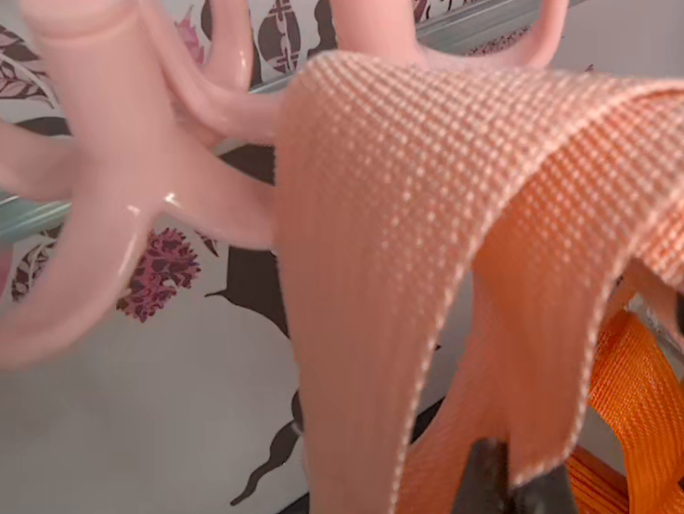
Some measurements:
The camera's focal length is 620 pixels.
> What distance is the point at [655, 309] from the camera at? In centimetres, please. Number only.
8
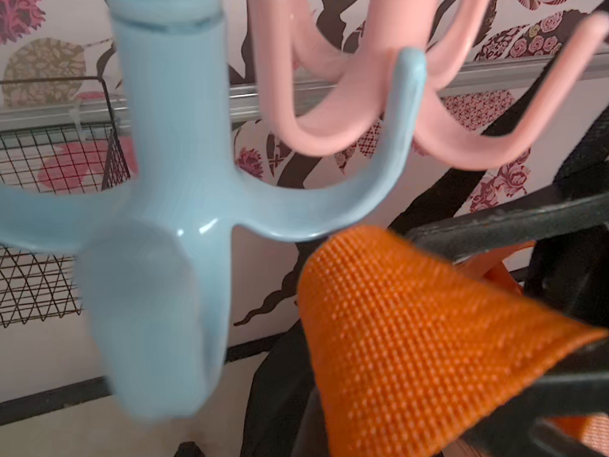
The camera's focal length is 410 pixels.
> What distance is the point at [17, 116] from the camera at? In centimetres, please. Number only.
40
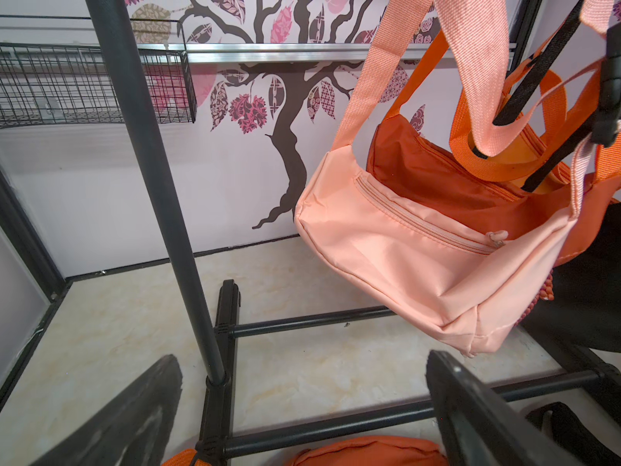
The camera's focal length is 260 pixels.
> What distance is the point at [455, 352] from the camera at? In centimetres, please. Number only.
46
